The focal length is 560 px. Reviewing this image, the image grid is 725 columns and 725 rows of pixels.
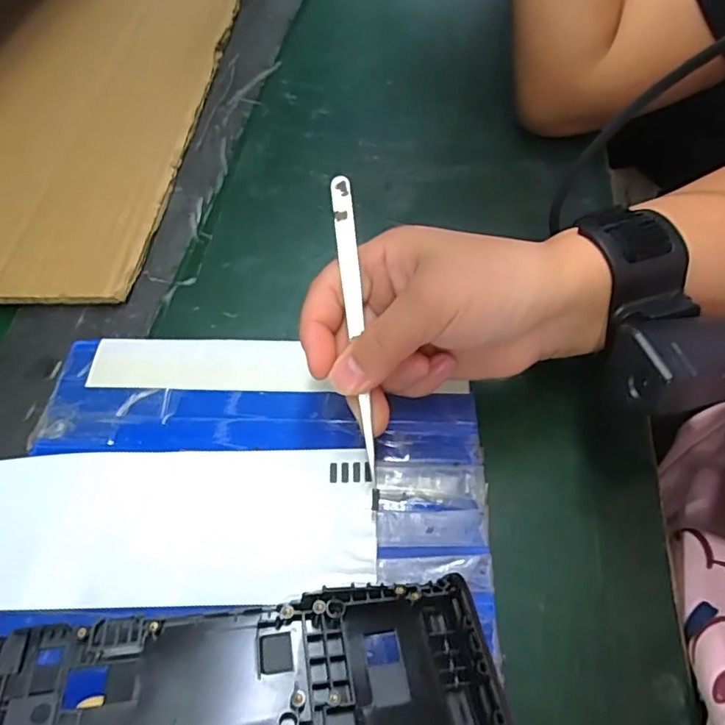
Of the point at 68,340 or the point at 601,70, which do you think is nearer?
the point at 68,340

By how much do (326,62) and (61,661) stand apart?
446 mm

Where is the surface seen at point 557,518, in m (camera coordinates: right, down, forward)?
(0.087, 0.070, 0.250)

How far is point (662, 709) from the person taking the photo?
209 millimetres

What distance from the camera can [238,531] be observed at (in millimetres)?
238

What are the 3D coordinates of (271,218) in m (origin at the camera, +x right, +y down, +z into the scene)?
(-0.058, -0.092, 0.358)

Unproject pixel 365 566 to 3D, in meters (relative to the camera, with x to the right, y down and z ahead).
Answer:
(0.001, 0.083, 0.228)

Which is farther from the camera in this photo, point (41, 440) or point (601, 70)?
point (601, 70)

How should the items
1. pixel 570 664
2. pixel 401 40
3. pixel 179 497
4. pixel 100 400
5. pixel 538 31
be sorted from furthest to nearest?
pixel 401 40
pixel 538 31
pixel 100 400
pixel 179 497
pixel 570 664

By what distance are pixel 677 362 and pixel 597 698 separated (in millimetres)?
130

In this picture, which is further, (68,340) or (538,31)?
(538,31)

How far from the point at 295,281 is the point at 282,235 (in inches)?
1.57

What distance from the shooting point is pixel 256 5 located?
1.645 ft

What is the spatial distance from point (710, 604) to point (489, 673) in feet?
0.42

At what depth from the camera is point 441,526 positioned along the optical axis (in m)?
0.24

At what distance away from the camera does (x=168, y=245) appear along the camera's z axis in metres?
0.34

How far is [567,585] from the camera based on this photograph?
0.23m

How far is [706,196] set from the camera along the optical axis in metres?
0.26

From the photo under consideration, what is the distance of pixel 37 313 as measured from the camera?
0.31m

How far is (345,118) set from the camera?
0.42 meters

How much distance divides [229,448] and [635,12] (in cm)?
34.2

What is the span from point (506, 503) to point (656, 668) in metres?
0.08

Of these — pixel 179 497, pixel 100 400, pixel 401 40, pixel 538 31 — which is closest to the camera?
pixel 179 497
